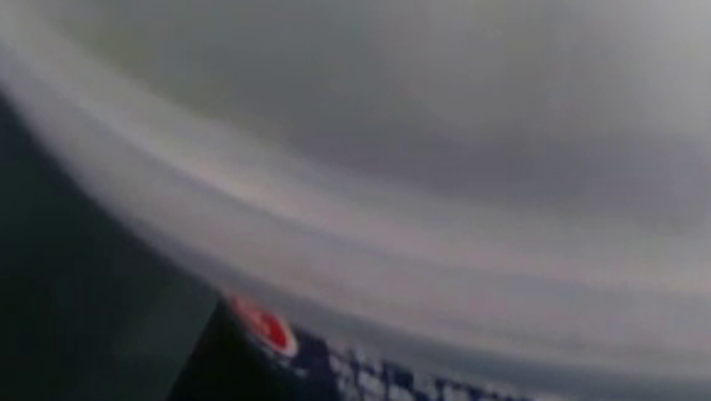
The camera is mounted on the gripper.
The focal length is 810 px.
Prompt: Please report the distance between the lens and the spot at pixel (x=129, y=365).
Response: 254 millimetres

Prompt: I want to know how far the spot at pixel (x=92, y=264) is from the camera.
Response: 268 millimetres

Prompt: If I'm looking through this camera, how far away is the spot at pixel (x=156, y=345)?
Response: 257 millimetres

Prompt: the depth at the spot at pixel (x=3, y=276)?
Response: 266 millimetres

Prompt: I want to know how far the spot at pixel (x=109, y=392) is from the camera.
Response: 251 millimetres

